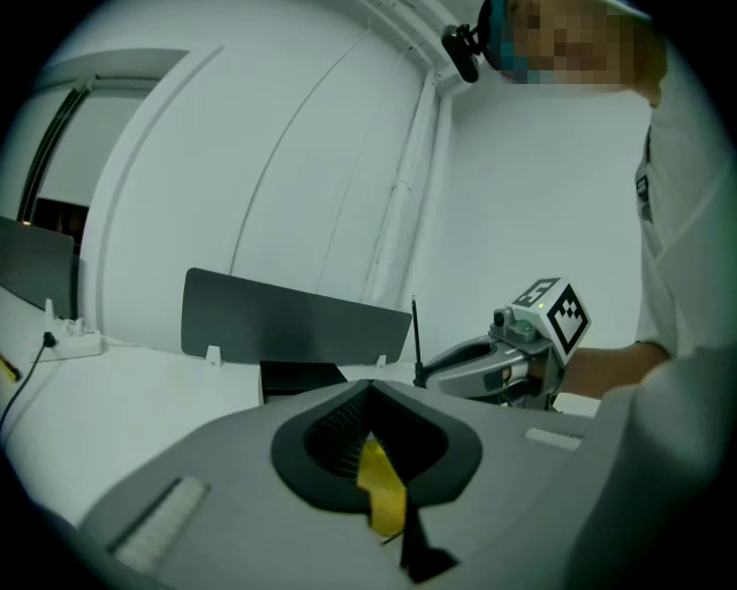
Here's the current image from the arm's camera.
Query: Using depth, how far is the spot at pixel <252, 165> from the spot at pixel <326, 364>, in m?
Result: Around 0.67 m.
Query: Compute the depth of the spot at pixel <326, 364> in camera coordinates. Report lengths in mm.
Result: 452 mm.
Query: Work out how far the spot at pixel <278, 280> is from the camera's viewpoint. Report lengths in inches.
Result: Roughly 22 in.
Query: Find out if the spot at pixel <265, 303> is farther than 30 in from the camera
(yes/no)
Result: no
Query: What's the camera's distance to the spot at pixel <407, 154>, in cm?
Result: It's 70 cm away.
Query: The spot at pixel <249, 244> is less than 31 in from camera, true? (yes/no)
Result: yes
